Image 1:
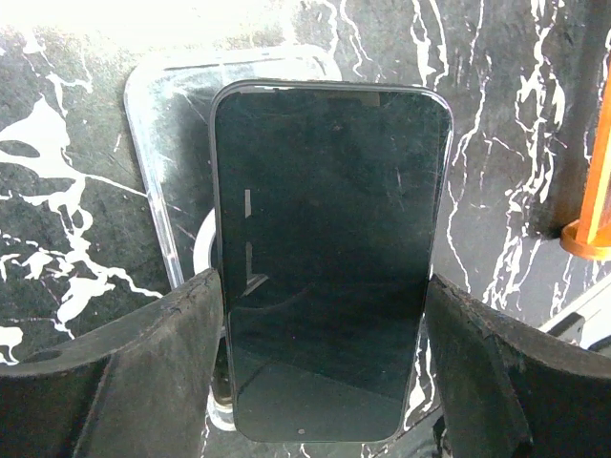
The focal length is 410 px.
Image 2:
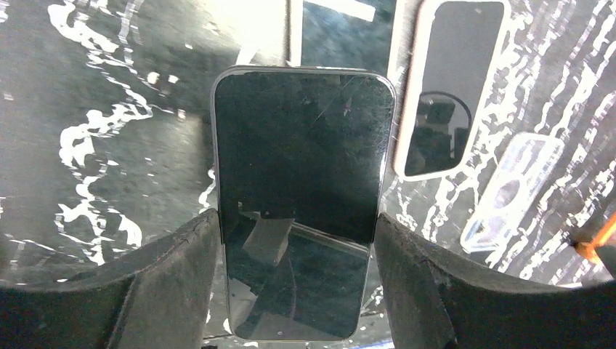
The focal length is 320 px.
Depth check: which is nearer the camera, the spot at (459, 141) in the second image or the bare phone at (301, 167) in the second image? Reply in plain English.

The bare phone at (301, 167) in the second image, by the look of it.

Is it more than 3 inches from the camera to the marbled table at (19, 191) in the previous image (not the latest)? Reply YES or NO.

YES

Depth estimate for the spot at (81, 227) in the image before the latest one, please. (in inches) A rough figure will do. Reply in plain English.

The spot at (81, 227) in the image before the latest one sits about 5 inches away.

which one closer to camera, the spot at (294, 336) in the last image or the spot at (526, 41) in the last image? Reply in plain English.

The spot at (294, 336) in the last image is nearer the lens.

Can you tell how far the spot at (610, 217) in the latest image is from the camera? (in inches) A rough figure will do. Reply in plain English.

Approximately 19 inches.

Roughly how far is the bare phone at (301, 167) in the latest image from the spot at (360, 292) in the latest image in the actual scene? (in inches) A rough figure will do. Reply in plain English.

approx 3 inches

